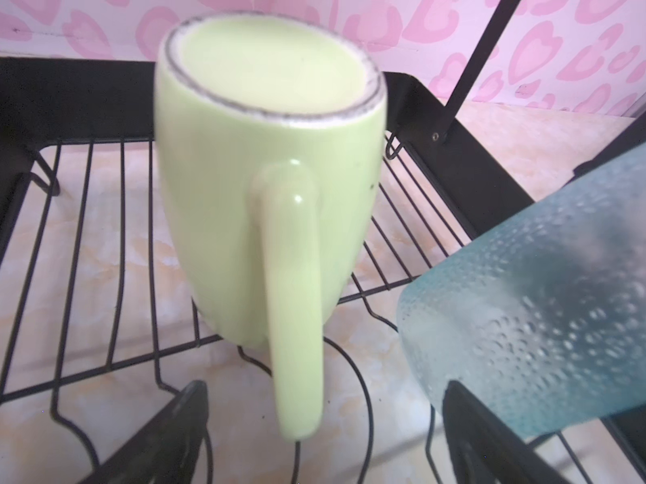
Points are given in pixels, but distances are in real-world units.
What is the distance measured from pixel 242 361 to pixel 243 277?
85 millimetres

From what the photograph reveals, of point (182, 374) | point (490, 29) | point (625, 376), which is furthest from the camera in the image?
point (490, 29)

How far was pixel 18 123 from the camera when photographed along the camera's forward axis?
15.8 cm

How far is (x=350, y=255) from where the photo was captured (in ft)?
0.301

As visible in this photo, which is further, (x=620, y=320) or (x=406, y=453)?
(x=406, y=453)

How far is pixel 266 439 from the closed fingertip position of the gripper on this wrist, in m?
0.057

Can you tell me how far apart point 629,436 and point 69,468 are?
0.848 ft

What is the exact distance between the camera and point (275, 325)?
0.066 m

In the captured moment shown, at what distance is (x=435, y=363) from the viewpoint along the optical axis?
0.115 metres

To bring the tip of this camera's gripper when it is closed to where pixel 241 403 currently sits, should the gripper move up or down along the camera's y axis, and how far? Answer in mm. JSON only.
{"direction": "down", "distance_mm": 25}

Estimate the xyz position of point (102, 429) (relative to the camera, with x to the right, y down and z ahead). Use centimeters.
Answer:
(-9.9, 7.9, 12.1)

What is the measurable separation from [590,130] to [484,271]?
488mm

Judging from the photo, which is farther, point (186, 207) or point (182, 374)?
point (182, 374)

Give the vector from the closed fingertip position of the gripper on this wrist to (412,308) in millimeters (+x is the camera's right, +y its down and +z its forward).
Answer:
(44, -21, 38)

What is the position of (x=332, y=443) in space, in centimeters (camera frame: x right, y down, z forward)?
(0.4, 9.2, 13.3)

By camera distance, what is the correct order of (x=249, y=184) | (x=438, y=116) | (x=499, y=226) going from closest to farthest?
(x=249, y=184) < (x=499, y=226) < (x=438, y=116)

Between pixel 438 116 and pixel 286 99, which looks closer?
pixel 286 99

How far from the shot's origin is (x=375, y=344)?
16.4cm

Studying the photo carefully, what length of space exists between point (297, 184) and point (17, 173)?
192 millimetres

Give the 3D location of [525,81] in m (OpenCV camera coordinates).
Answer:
(0.320, -0.237, 0.428)

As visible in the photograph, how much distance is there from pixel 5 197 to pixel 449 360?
229 mm

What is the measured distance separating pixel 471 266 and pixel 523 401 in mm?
48

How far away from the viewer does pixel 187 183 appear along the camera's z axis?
0.069 m

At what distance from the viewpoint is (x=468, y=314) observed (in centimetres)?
10.8

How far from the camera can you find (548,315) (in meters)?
0.089

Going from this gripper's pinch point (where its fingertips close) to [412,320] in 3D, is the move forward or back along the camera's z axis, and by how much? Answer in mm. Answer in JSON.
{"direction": "forward", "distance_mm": 34}

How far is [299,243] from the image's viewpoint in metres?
0.062
